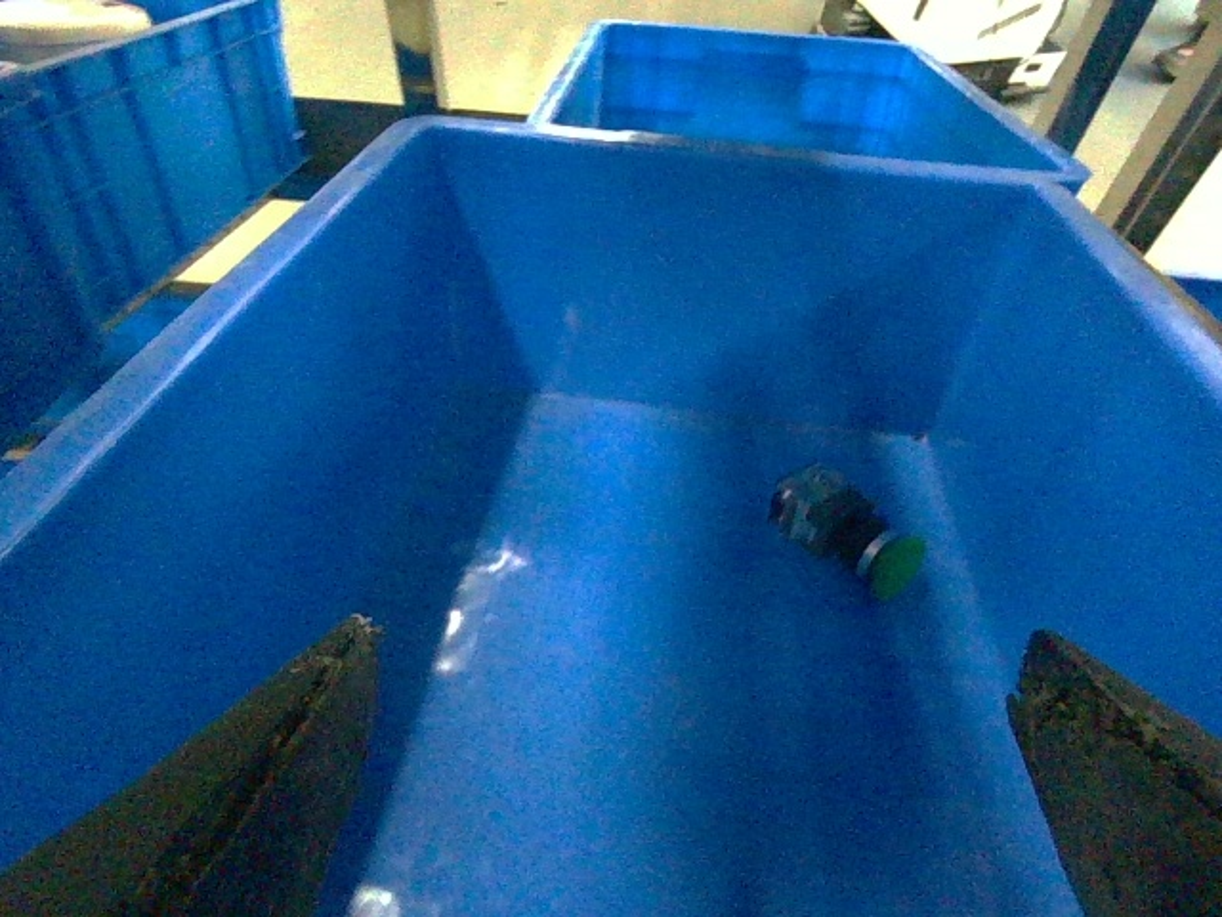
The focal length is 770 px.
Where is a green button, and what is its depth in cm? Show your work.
Location: (852, 530)
Edges: (779, 483), (916, 573)
Size in pixels = √((916 - 779)² + (573 - 483)²) = 164 px
True size ≈ 8.3 cm
Depth = focal length · true size / size in pixels = 770 · 8.3 / 164 = 39.0 cm
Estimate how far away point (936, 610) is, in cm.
38.7
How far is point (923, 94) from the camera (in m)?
0.690
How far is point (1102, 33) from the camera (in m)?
0.689
